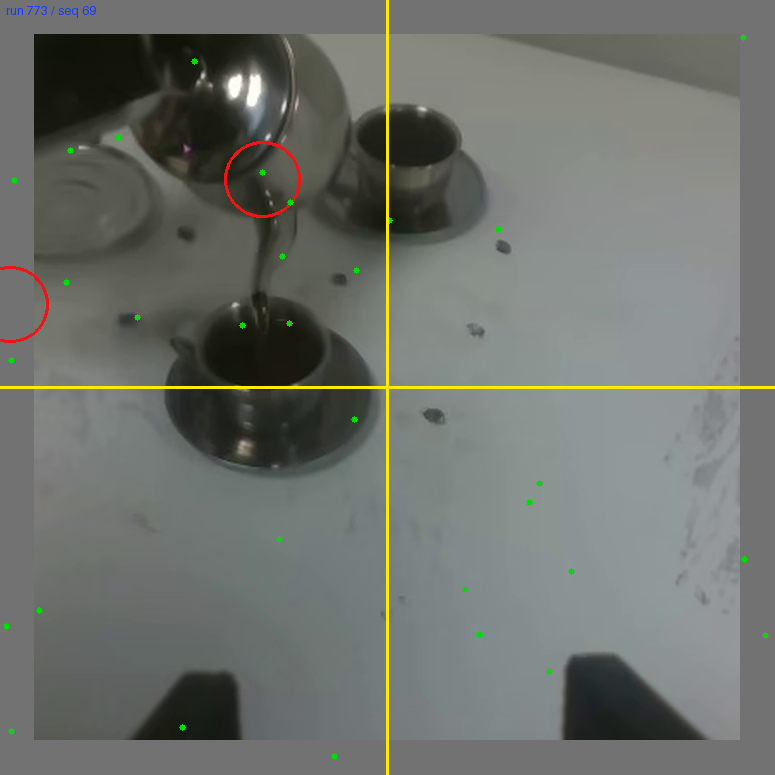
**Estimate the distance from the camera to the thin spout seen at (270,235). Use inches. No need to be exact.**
17

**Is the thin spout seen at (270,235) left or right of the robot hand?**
left

